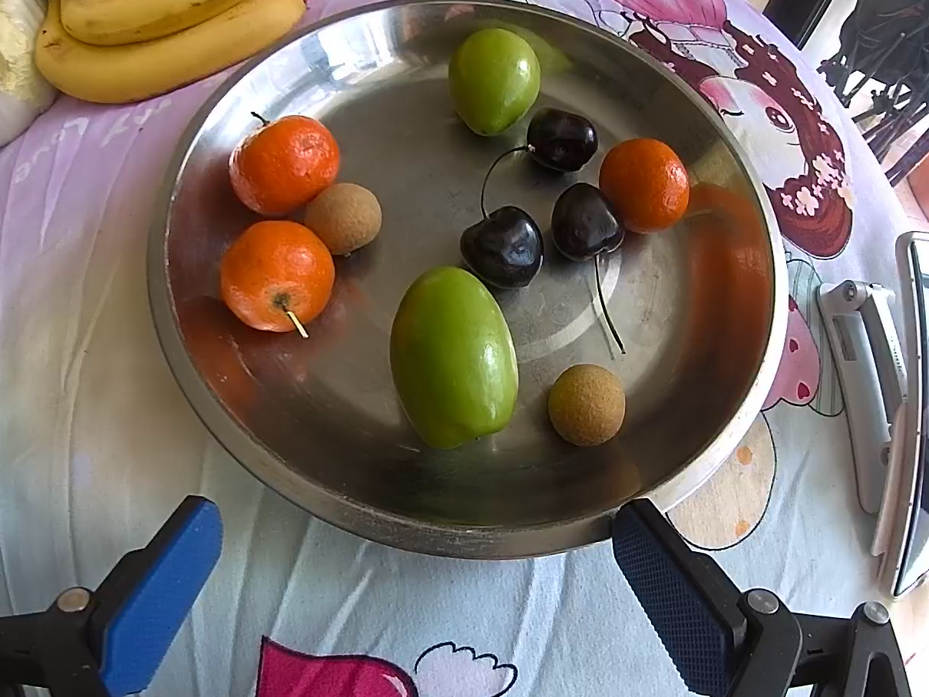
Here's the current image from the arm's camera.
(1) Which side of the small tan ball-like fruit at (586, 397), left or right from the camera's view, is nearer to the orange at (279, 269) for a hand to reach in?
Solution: Left
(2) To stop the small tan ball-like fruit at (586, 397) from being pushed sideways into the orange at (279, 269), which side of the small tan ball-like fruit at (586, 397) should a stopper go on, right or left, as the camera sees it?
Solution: Left
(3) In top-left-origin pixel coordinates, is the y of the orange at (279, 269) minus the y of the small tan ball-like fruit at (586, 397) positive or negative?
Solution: Negative
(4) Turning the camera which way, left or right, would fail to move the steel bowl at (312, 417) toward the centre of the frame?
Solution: Right
